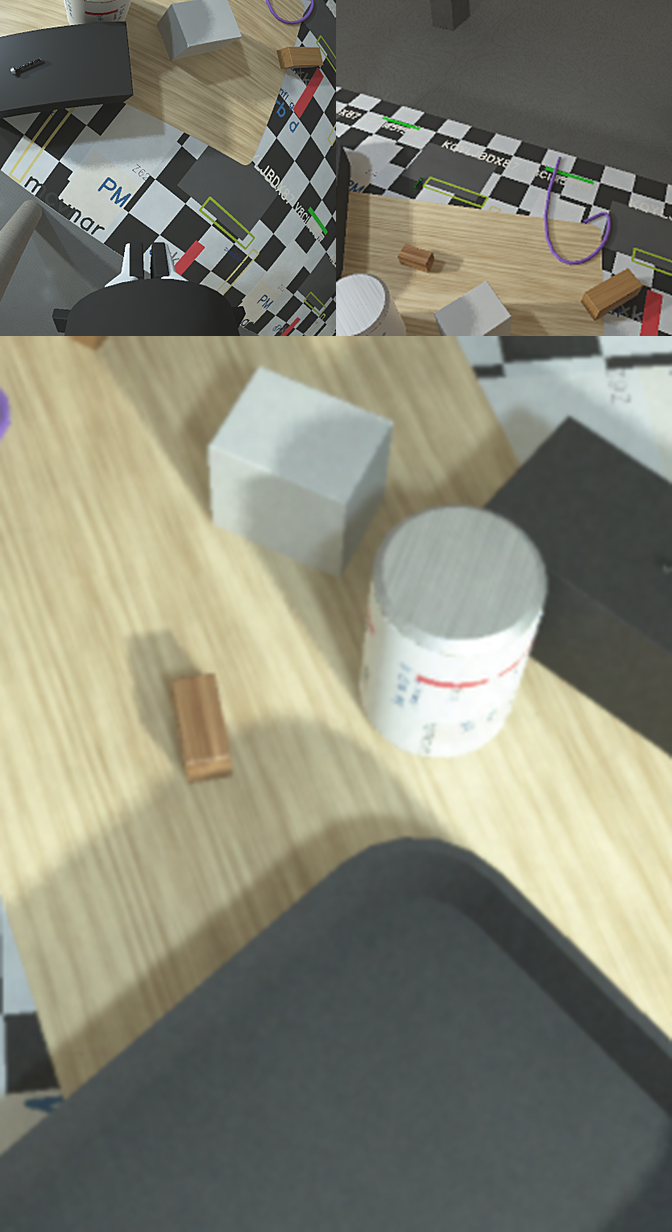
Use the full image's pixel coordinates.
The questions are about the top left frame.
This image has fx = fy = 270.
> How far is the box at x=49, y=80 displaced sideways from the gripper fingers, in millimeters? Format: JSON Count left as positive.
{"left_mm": 86}
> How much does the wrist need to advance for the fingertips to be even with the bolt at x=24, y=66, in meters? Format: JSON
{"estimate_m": 0.119}
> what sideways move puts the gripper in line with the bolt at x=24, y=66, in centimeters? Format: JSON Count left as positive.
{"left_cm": 10.8}
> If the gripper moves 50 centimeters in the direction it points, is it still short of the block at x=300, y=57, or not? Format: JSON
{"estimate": false}
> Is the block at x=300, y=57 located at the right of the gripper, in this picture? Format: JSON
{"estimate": true}
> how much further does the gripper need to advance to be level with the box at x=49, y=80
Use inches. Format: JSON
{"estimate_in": 4.9}
